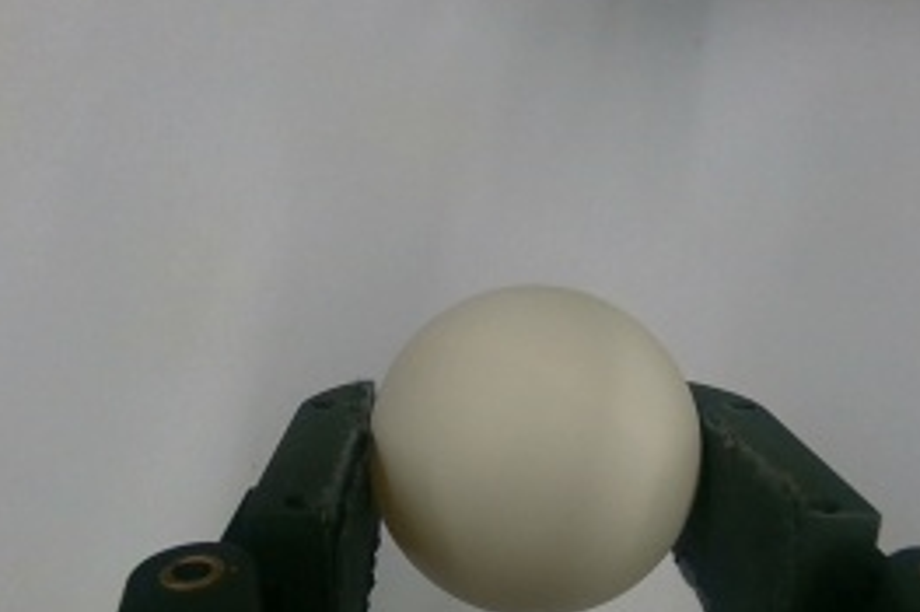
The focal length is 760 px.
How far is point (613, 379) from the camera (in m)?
0.08
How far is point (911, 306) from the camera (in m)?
0.24
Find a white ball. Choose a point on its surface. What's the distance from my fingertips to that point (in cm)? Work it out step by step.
Where the fingertips would meet: pixel (527, 438), depth ≈ 11.2 cm
White ball: pixel (533, 421), depth ≈ 8.1 cm
Ahead = object depth - fingertip depth = 8.1 - 11.2 = -3.1 cm
Right of the fingertips ≈ -0.2 cm
Down from the fingertips ≈ -0.4 cm
Straight-line distance = √(ahead² + right² + down²) = √((-3.1)² + (-0.2)² + (-0.4)²) = 3.1 cm
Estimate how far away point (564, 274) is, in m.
0.27
